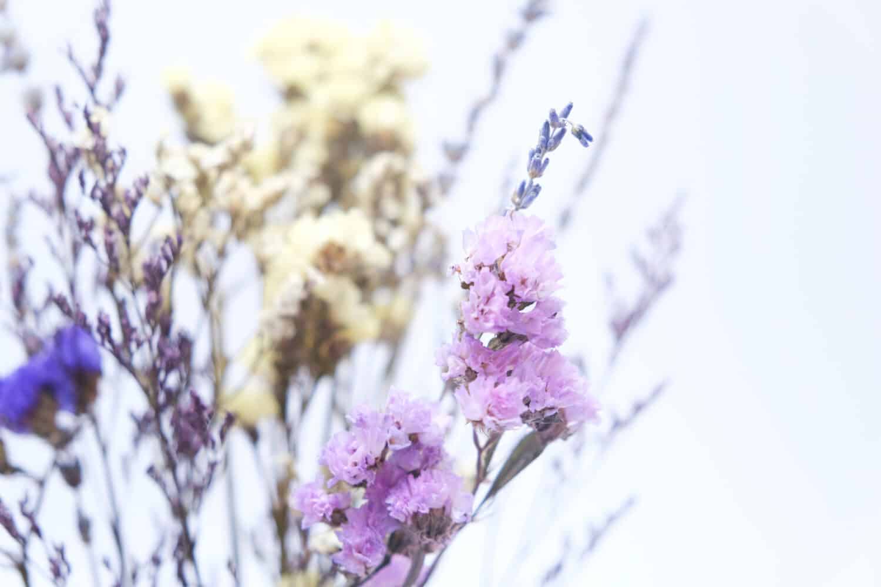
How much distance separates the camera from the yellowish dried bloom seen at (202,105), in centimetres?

44.5cm.

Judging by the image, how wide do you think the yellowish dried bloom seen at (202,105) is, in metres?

0.017m.

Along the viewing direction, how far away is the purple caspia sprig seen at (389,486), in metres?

0.294m.

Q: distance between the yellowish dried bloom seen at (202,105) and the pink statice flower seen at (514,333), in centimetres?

19.3cm.

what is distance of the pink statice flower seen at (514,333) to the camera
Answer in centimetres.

28.5cm.

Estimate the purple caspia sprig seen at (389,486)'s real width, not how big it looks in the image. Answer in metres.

0.037m.

